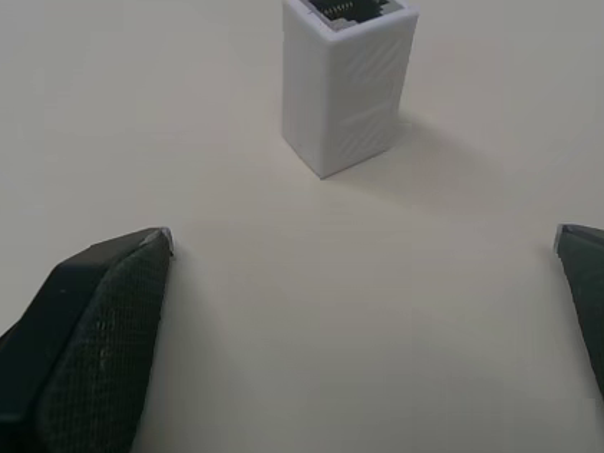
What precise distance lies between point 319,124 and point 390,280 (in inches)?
1.32

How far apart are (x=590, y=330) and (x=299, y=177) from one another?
65 mm

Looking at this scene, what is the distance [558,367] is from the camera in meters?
0.10

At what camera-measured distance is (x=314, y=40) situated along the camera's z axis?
0.320 feet

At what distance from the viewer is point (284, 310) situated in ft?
0.34

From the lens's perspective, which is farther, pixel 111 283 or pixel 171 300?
pixel 171 300

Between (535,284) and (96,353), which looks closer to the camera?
(96,353)

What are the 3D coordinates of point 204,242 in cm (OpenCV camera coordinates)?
(-1.9, 0.3, 11.3)

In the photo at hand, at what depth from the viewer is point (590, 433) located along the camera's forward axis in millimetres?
91

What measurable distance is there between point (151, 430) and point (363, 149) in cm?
7.0

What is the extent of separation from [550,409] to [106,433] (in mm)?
69

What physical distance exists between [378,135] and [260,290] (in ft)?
0.14

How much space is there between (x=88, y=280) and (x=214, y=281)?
37mm

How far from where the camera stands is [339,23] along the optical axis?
0.10m

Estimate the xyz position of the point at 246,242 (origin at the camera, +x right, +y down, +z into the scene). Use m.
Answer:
(-0.011, 0.003, 0.114)

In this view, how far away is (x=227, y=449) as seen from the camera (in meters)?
0.09

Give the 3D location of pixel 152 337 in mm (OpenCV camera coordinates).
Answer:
(-24, 18, 94)

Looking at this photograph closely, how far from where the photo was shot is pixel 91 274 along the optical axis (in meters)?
0.07

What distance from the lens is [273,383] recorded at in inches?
3.82

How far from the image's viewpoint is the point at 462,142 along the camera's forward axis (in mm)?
132

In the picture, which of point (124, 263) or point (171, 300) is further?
point (171, 300)
